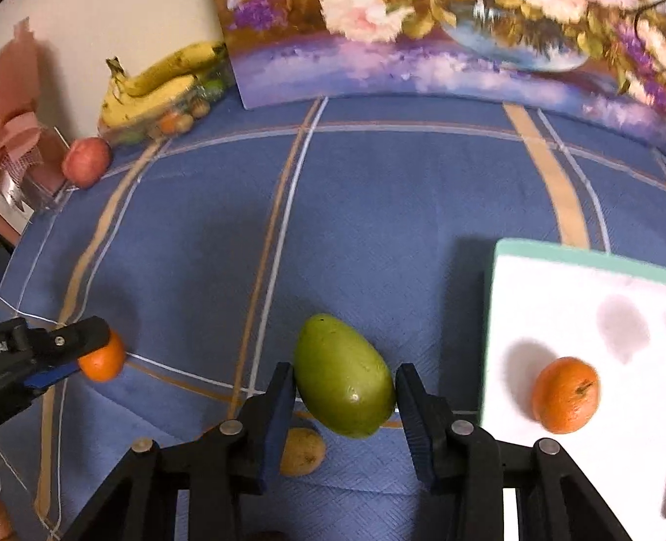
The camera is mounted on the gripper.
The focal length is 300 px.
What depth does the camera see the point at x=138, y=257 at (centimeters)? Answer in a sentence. From where the picture was taken, the point at x=138, y=257 is about 21.9 cm away.
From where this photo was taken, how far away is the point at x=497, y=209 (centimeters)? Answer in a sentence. In camera coordinates, the point at x=497, y=209 has a depth of 17.6 cm.
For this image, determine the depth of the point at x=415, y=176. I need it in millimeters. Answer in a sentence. The point at x=415, y=176 sits 202 mm from the camera.
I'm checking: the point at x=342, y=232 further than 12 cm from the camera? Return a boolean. True
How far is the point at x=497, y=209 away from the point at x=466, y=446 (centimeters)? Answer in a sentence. The segment joining the point at x=497, y=209 and the point at x=466, y=446 has a length of 16.1 cm.
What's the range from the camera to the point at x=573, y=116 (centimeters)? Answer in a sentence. Measured from the camera, the point at x=573, y=116 is 22.2 cm away.
